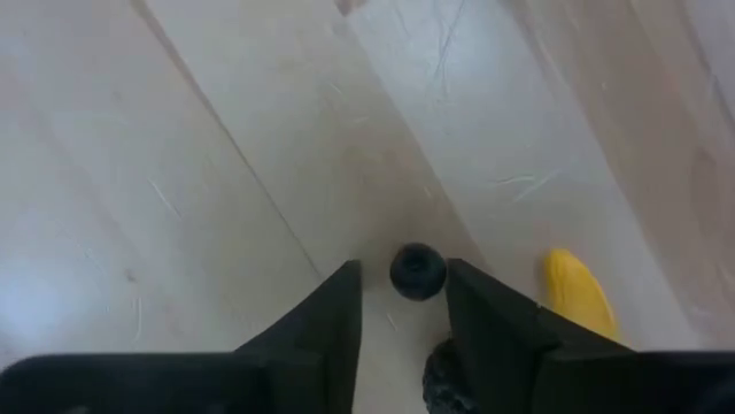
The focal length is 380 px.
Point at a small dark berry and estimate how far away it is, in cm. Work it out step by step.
Location: (418, 271)
Opposite edges: (394, 257), (443, 287)
Size in the image = sqrt((443 - 394)^2 + (287 - 257)^2) = 57 px
Actual size ≈ 1.6 cm
Distance = focal length * actual size / size in the image = 380 * 1.6 / 57 = 10.7 cm
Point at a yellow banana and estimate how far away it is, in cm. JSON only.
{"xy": [578, 294], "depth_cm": 10.2}
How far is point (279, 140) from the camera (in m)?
0.103
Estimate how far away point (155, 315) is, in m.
0.111
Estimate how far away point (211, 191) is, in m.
0.105
